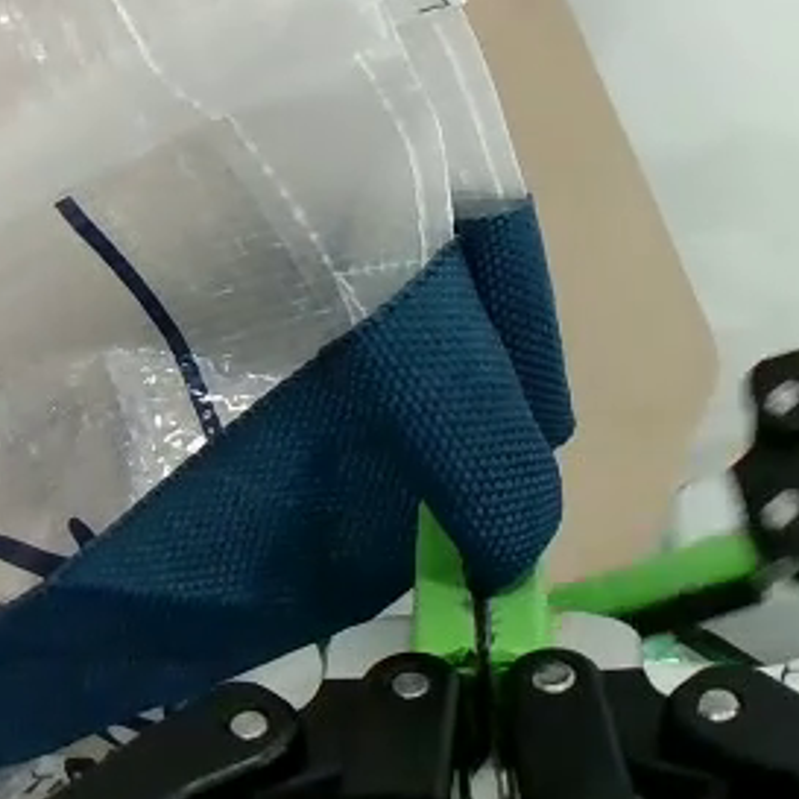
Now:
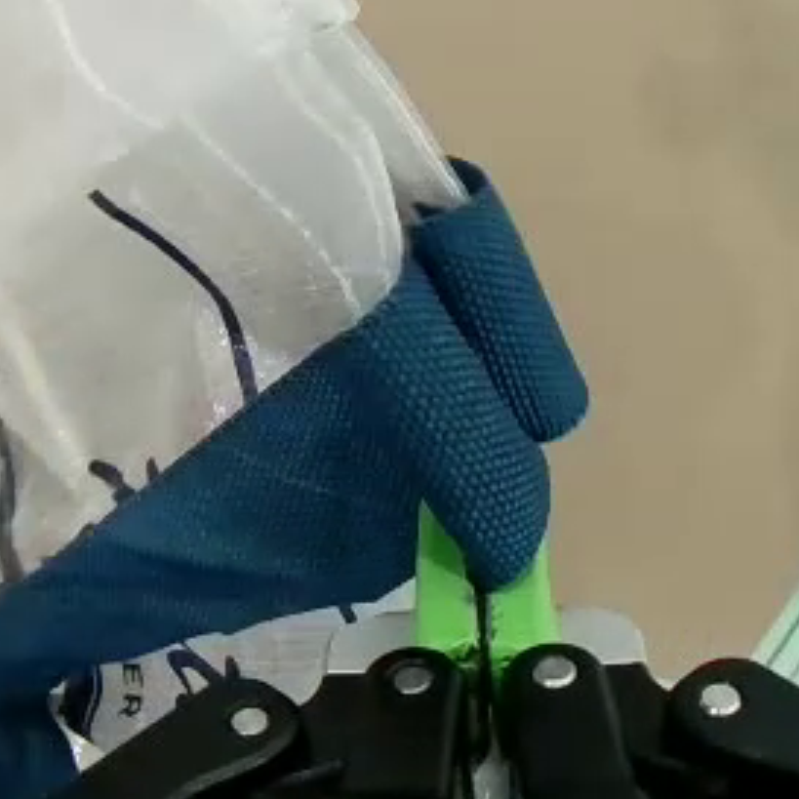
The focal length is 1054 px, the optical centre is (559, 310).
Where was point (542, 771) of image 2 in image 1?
on the gripper
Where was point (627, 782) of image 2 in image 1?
on the gripper
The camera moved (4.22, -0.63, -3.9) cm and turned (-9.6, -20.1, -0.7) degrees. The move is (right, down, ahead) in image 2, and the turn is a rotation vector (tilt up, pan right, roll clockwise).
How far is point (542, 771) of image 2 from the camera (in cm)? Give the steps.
In image 1: it moves with the camera, so can't triangulate
Depth ≈ 9.3 cm
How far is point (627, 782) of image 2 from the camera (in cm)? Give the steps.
In image 1: it moves with the camera, so can't triangulate
Depth ≈ 9.1 cm
